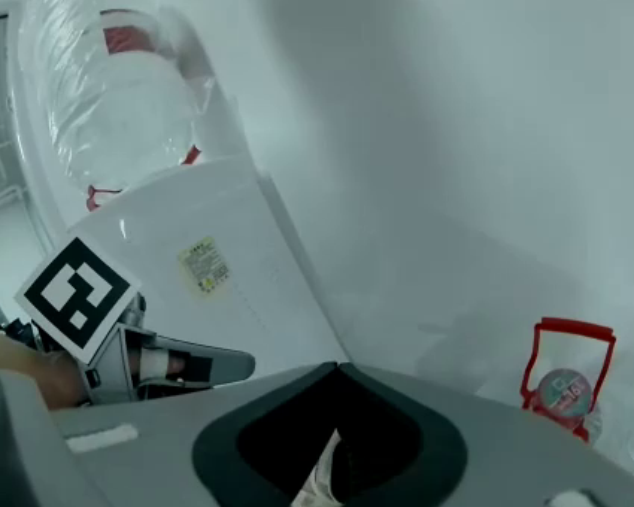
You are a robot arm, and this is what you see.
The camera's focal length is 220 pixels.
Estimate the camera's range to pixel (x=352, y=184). around 33.3 centimeters
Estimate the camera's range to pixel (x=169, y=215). around 25.6 centimeters
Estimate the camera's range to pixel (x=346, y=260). around 41.0 centimeters
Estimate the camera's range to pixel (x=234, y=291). around 32.1 centimeters
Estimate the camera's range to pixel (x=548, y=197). around 20.6 centimeters
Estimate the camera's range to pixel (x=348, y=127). around 29.4 centimeters
